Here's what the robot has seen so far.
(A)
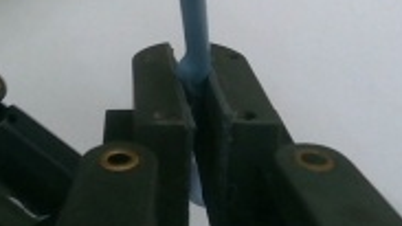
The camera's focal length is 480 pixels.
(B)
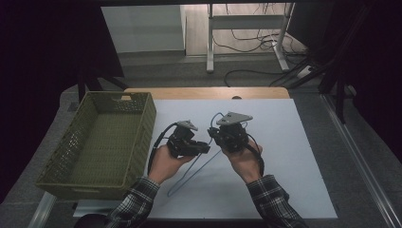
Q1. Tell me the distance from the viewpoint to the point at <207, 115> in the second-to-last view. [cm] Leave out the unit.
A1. 9.2

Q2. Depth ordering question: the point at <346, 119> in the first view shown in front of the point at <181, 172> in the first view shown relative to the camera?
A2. no

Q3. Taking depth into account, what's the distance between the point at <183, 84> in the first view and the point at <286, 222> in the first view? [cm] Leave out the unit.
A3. 3.6

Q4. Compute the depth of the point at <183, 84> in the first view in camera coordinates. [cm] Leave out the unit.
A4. 9.6

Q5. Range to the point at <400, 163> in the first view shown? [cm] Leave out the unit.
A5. 29.7

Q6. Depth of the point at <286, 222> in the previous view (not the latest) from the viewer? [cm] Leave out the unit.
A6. 7.0

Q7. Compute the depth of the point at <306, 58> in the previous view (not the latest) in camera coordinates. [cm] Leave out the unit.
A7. 33.2

